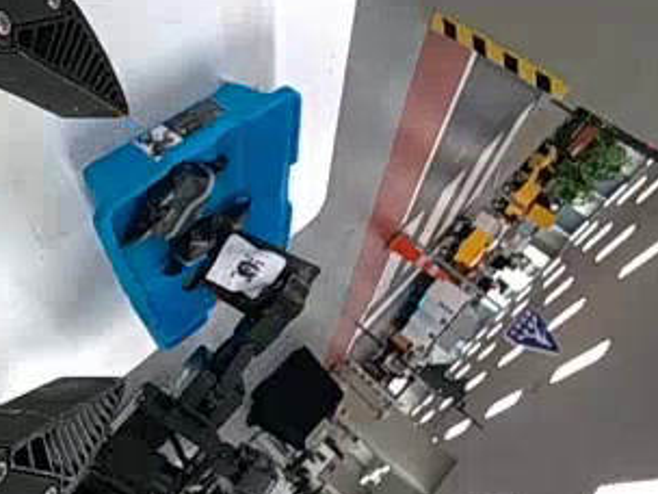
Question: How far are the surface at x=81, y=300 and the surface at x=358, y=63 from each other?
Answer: Approximately 214 cm

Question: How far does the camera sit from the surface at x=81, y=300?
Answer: Approximately 51 cm

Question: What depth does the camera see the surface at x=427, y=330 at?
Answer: Approximately 787 cm

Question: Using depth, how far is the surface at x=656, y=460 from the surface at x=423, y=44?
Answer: Approximately 341 cm

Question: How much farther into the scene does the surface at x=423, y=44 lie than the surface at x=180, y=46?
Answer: Approximately 236 cm

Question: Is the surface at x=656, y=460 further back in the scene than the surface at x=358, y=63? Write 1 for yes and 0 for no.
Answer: 1

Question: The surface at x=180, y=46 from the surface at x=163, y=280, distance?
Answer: Approximately 30 cm

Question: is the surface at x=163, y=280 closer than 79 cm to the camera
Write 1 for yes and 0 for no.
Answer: 1

